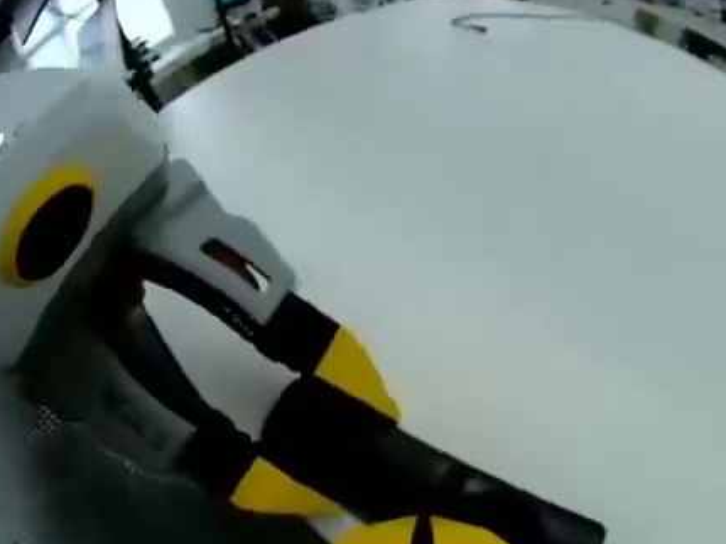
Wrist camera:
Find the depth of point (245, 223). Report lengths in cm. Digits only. 11.7
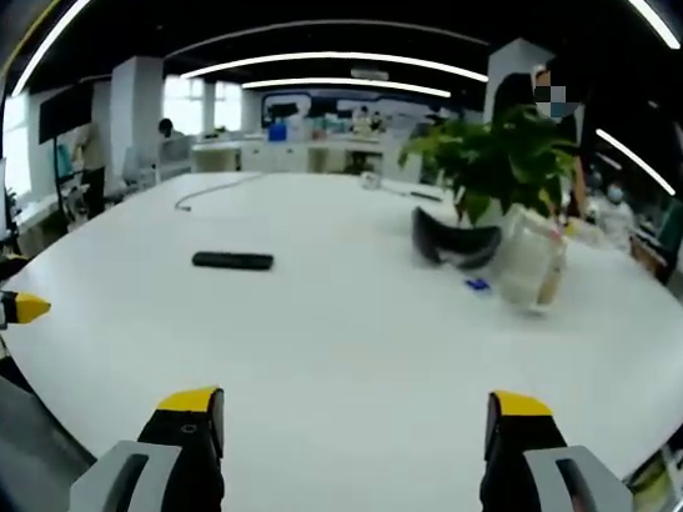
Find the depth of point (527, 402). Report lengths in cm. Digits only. 7.6
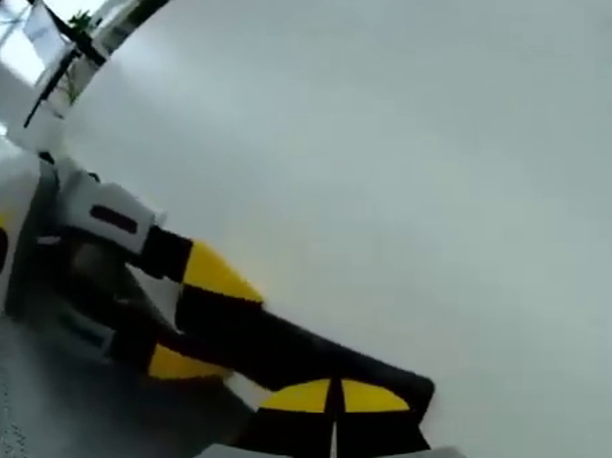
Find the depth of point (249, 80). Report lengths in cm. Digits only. 23.4
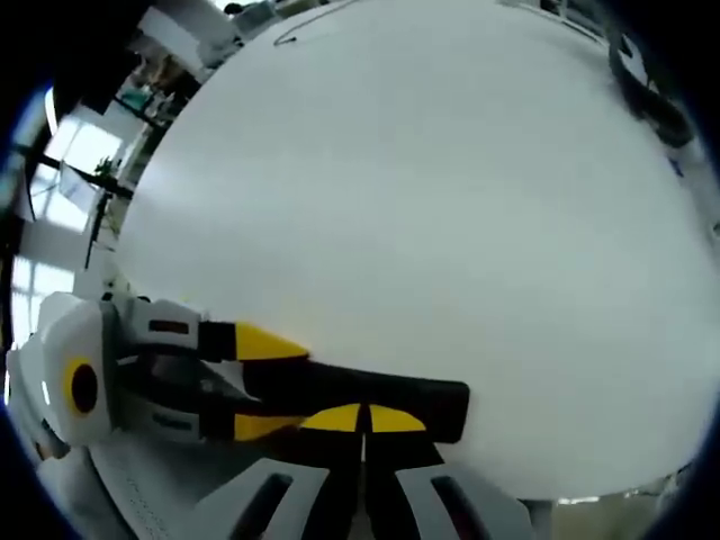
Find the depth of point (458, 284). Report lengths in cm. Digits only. 13.5
